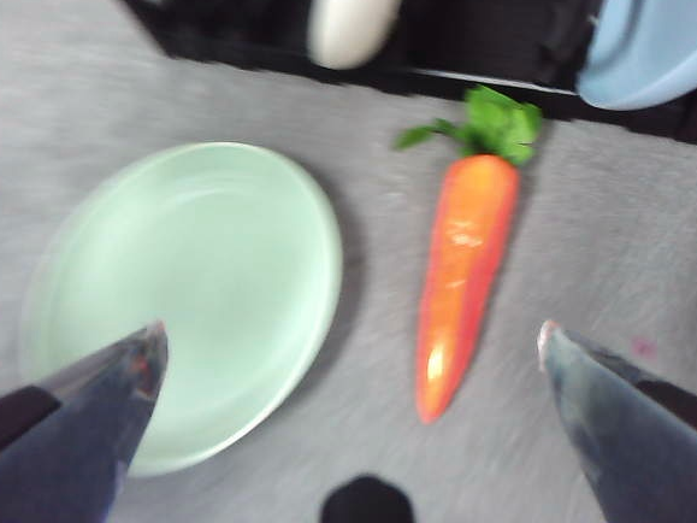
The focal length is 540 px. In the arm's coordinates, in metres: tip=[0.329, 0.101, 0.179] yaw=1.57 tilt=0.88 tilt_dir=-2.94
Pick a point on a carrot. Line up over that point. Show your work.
Carrot: at (465, 270)
Going straight down, the gripper lands at: (430, 432)
Error right in the picture ≈ 0.025 m
Error up in the picture ≈ 0.074 m
Picture right, in the arm's axes = (cos(yaw), sin(yaw)) = (cos(1.57), sin(1.57)) = (0.001, 1.000)
Picture up, in the arm's axes = (-sin(yaw), cos(yaw)) = (-1.000, 0.001)
Move = error right × picture right + error up × picture up = 0.025 × (0.001, 1.000) + 0.074 × (-1.000, 0.001) = (-0.074, 0.025) m
New position = tip + move = (0.329, 0.101) + (-0.074, 0.025) = (0.255, 0.126) m
Length of the move = √((-0.074)² + 0.025²) = 0.078 m
Lined up before the move (within 0.02 m)? 0.078 ≥ 0.02, so no
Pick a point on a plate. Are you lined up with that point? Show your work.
Plate: at (181, 295)
Going straight down, the gripper lands at: (430, 432)
Error right in the picture ≈ -0.156 m
Error up in the picture ≈ 0.086 m
Picture right, in the arm's axes = (cos(yaw), sin(yaw)) = (cos(1.57), sin(1.57)) = (0.001, 1.000)
Picture up, in the arm's axes = (-sin(yaw), cos(yaw)) = (-1.000, 0.001)
Move = error right × picture right + error up × picture up = -0.156 × (0.001, 1.000) + 0.086 × (-1.000, 0.001) = (-0.086, -0.156) m
New position = tip + move = (0.329, 0.101) + (-0.086, -0.156) = (0.243, -0.055) m
Length of the move = √((-0.086)² + (-0.156)²) = 0.178 m
Lined up (within 0.02 m)? 0.178 ≥ 0.02, so no
